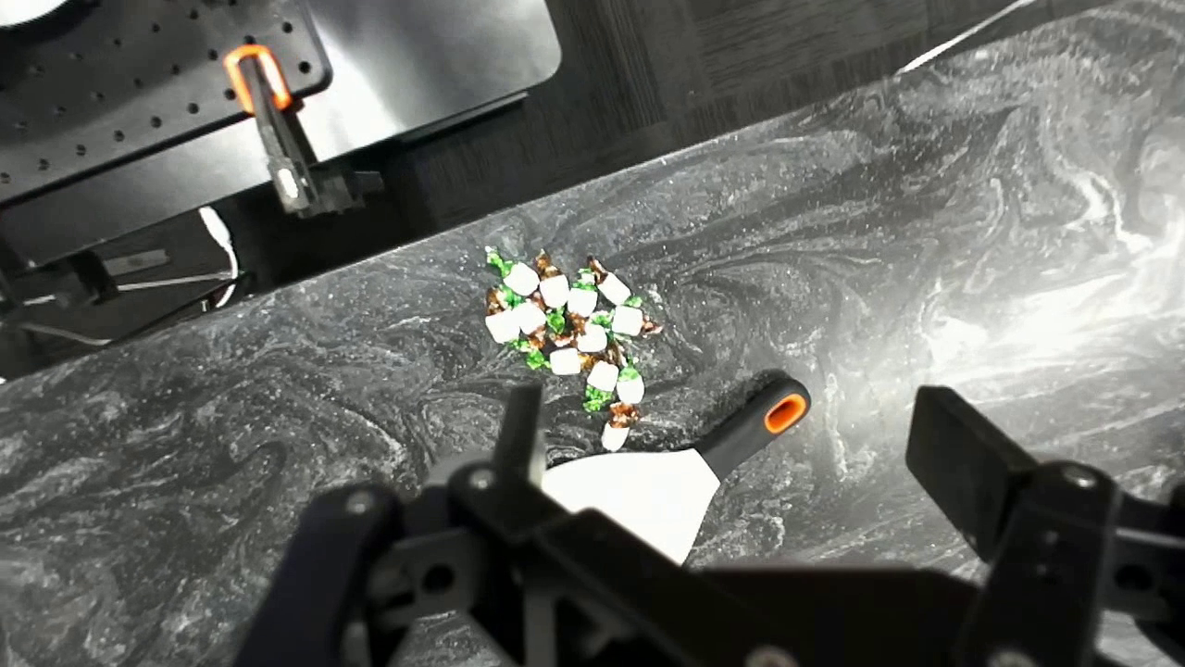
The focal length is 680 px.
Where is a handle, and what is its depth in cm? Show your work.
Location: (775, 409)
Opposite edges: (706, 462), (804, 387)
Span in pixels = √((804 − 706)² + (462 − 387)²) = 123 px
Physical span ≈ 9.6 cm
Depth = focal length × physical span ÷ span in pixels = 680 × 9.6 ÷ 123 = 53.1 cm
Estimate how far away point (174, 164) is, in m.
0.459
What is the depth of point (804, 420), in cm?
56.5
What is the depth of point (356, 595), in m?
0.088
